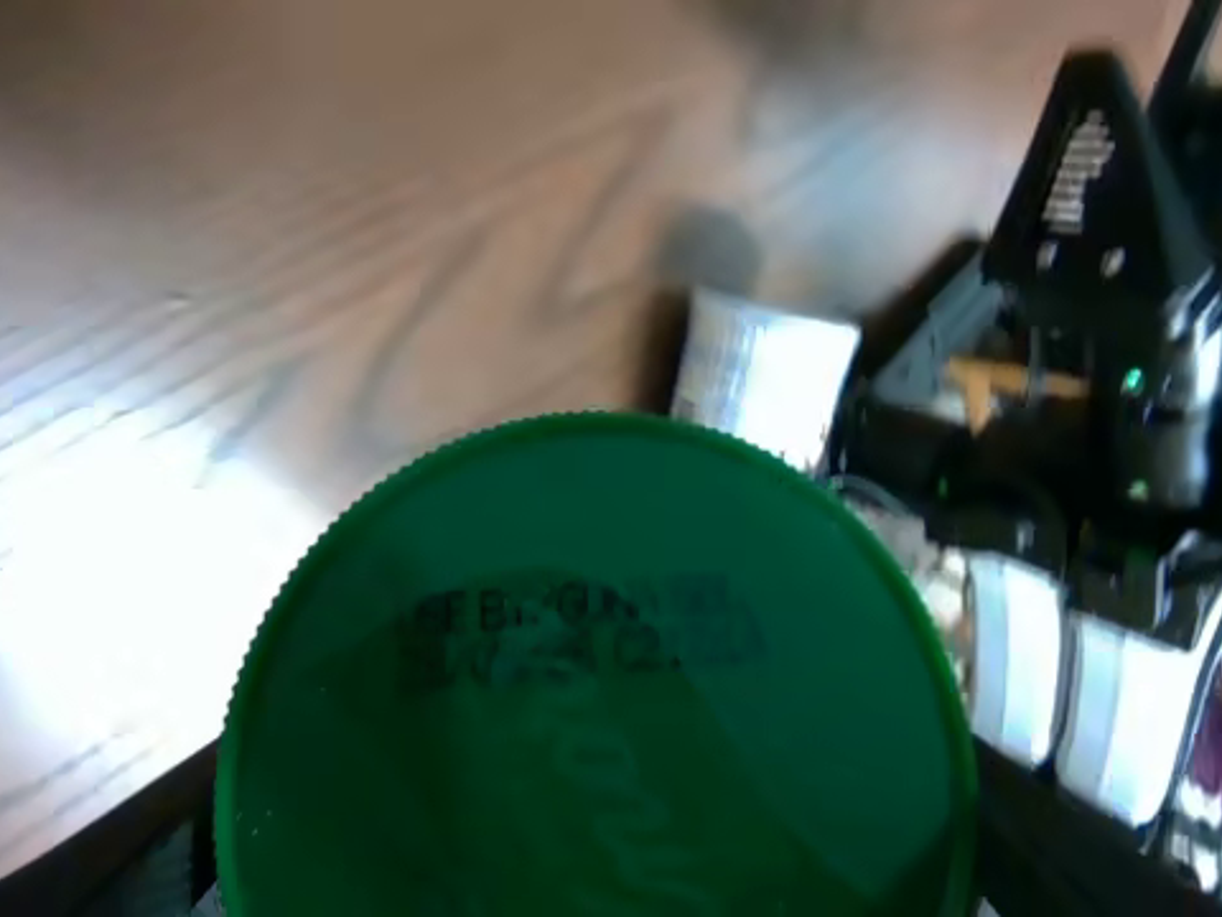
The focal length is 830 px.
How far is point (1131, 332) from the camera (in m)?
0.272
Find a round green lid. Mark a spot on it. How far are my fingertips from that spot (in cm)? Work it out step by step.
Where the fingertips would meet: at (580, 752), depth: about 9.5 cm
Round green lid: at (596, 709), depth: about 7.2 cm
Forward = object depth - fingertip depth = 7.2 - 9.5 = -2.3 cm
Right of the fingertips: about 0.2 cm
Down from the fingertips: about -1.2 cm
Total distance = sqrt(forward^2 + right^2 + down^2) = sqrt((-2.3)^2 + 0.2^2 + (-1.2)^2) = 2.6 cm
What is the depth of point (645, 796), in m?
0.071
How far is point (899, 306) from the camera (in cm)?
55.4
